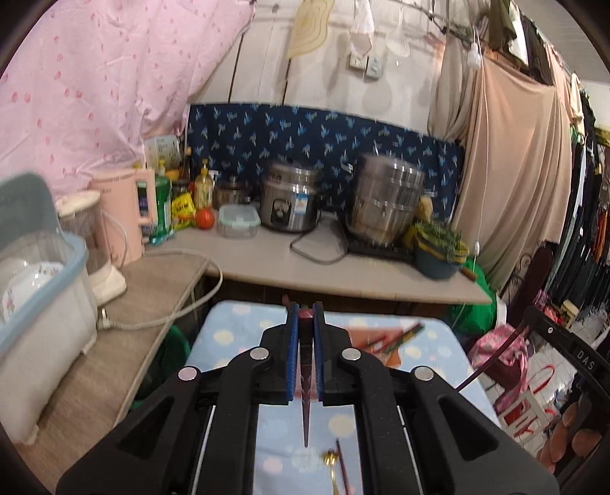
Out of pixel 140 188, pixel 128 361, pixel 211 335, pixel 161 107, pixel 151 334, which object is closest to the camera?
pixel 128 361

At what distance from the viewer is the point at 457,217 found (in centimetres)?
103.8

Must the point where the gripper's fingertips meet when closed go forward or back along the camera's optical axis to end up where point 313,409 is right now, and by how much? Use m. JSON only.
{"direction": "forward", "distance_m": 0.219}

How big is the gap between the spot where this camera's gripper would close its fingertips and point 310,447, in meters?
0.329

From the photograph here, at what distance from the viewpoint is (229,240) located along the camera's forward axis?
795 millimetres

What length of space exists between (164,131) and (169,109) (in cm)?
11.6

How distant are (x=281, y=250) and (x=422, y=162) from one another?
2.828ft

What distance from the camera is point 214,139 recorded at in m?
1.019

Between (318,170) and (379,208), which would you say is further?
(318,170)

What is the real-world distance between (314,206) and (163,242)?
583mm

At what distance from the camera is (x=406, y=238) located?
3.079 ft

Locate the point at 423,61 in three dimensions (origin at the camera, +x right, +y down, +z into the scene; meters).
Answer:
(0.672, -1.058, 0.891)

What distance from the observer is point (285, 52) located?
2.933 feet

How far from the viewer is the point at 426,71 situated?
3.026 feet

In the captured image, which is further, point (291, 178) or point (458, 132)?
point (458, 132)

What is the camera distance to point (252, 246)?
78.9 cm

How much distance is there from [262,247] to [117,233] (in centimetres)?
47.5

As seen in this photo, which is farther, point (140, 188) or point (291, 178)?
point (291, 178)

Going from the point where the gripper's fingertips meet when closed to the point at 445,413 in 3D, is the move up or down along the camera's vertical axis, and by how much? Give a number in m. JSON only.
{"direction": "down", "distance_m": 0.018}

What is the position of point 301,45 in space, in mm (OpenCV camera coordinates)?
(-17, -863, 724)

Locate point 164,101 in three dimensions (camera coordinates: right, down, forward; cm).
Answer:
(-58.3, -60.1, 70.1)

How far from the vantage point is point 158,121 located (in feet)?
2.465

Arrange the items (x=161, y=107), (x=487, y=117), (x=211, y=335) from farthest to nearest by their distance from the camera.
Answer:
(x=487, y=117) > (x=161, y=107) > (x=211, y=335)

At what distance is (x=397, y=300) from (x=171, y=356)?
2.713 feet

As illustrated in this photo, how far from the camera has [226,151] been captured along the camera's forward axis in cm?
105.7

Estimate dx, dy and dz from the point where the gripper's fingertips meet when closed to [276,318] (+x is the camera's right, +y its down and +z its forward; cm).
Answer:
(-7.2, 14.2, 42.9)

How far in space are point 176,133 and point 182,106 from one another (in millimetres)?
177
